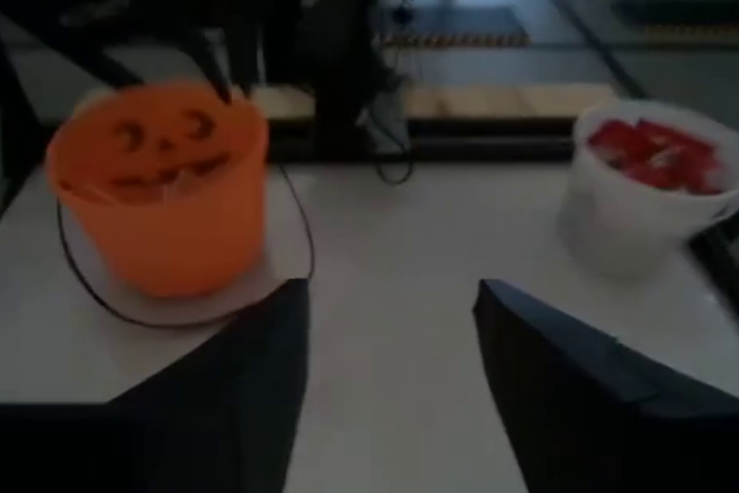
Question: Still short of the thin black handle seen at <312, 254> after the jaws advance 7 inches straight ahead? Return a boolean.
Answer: true

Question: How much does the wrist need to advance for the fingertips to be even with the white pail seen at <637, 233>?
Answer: ~12.2 inches

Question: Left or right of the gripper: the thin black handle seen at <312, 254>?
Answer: left

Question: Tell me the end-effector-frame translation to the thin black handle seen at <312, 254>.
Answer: left: 1.8 inches; down: 6.1 inches; forward: 13.9 inches

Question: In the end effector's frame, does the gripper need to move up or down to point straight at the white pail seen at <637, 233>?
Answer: down

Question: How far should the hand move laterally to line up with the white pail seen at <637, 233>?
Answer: right: 9.3 inches

